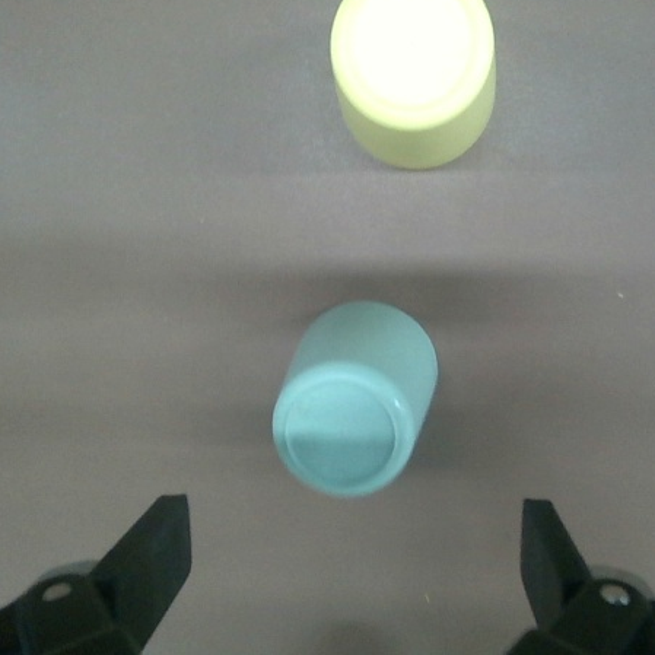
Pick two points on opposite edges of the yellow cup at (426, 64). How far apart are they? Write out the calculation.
Physical size ≈ 5.7 cm
Edges: (331, 64), (495, 64)
Apparent size = 495 − 331 = 164 px
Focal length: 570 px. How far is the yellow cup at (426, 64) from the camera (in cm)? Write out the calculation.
Distance = focal length × physical size / apparent size = 570 × 5.7 / 164 = 19.8 cm
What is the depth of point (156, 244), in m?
0.29
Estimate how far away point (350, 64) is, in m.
0.19
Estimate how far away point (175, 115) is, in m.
0.28
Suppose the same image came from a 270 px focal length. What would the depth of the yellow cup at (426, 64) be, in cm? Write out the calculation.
Distance = focal length × physical size / apparent size = 270 × 5.7 / 164 = 9.4 cm
